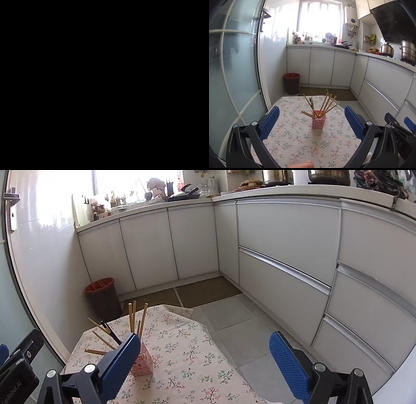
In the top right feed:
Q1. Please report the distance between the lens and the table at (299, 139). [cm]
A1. 35.9 cm

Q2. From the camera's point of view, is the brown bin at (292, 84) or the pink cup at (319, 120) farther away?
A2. The brown bin

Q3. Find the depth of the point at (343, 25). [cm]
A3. 141.7 cm

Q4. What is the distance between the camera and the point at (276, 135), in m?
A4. 0.358 m

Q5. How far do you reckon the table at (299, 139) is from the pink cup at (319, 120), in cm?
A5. 15.6 cm

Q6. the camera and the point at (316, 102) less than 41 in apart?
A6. Yes

